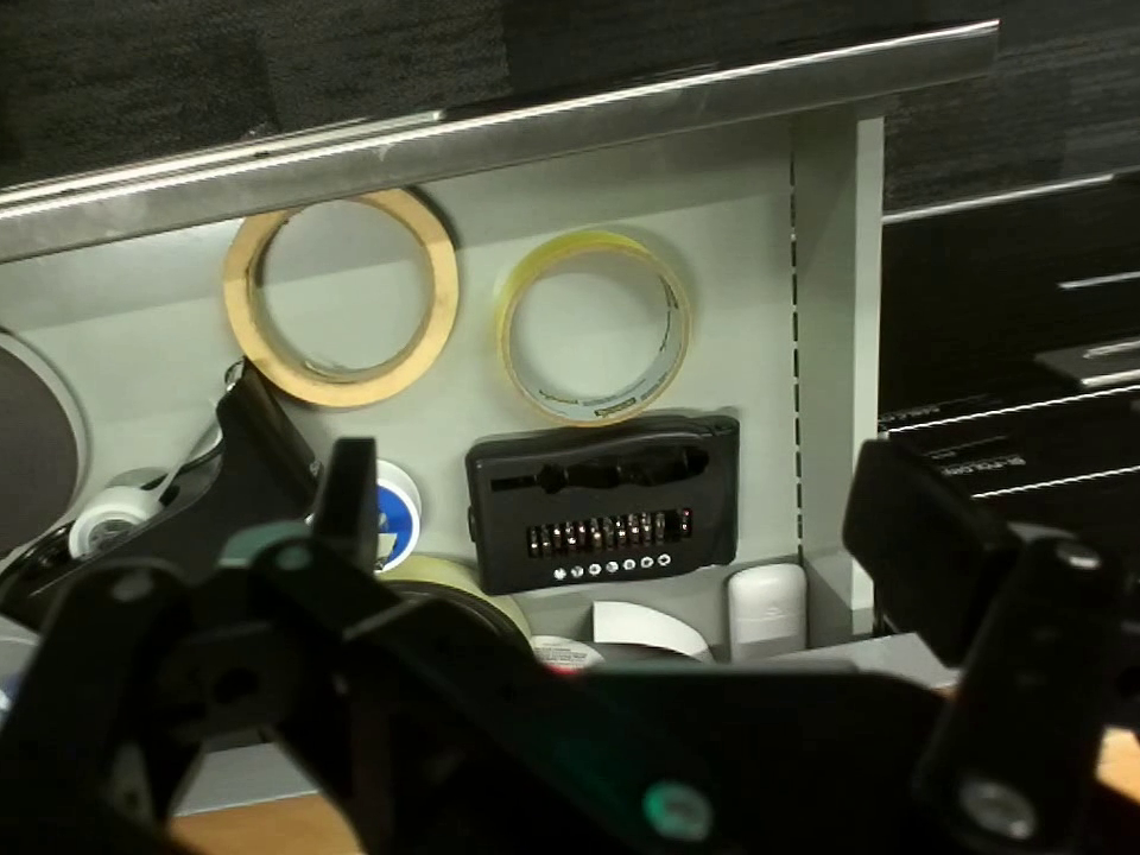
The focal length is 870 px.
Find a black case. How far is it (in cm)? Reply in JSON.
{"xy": [606, 504], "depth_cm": 42.5}
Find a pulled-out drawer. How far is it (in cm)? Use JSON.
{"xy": [587, 139], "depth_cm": 30.9}
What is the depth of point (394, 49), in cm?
99.2
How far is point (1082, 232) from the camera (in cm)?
89.2
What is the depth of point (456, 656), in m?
0.088
